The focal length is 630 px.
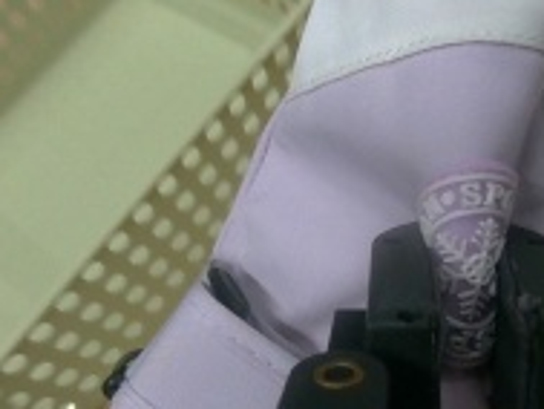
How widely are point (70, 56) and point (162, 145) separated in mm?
104

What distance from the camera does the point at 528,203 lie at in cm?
9.7

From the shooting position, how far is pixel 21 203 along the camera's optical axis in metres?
0.394

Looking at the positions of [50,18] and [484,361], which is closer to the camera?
[484,361]

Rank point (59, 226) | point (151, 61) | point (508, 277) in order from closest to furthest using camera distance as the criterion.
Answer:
1. point (508, 277)
2. point (59, 226)
3. point (151, 61)

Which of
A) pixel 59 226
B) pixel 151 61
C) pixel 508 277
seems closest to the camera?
pixel 508 277

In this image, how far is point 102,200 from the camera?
375 millimetres

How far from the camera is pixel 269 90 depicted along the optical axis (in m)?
0.287

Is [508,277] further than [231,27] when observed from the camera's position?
No

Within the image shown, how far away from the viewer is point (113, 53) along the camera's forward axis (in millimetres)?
423

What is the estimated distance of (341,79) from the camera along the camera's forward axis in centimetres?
9.5

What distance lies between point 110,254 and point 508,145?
20.6 cm

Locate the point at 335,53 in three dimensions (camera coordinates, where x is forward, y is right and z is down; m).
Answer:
(0.097, 0.010, -0.023)

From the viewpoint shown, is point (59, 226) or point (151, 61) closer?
point (59, 226)

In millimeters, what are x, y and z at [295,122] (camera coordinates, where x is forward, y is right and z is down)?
(101, 4, -13)

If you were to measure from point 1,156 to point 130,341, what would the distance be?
0.171 metres

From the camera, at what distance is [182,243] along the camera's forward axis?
0.976 feet

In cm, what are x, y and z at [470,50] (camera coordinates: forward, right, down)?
(8.3, 2.7, -2.1)

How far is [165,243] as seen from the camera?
0.946 ft

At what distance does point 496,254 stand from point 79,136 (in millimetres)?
348

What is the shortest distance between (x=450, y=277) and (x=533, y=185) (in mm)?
22

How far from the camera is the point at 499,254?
8.9 centimetres

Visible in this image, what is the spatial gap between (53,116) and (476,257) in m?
0.370
